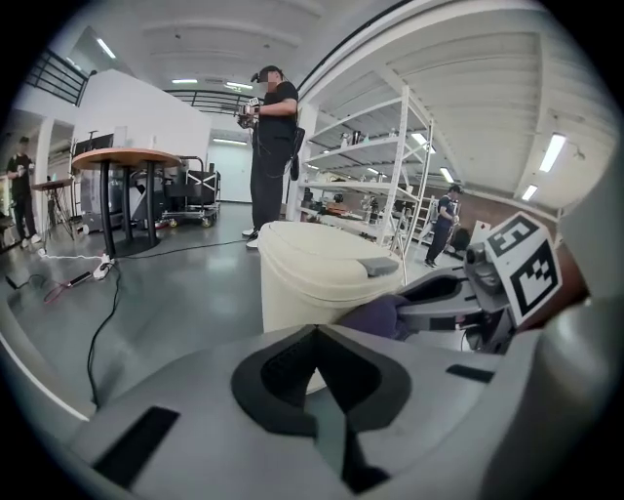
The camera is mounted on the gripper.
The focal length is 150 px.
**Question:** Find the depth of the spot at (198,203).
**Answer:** About 2.03 metres

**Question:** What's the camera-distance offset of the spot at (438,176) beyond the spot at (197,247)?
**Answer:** About 2.86 metres

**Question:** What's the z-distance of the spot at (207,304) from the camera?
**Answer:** About 0.55 metres

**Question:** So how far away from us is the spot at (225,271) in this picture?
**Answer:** About 0.82 metres

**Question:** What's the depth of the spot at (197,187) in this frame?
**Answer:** About 1.35 metres

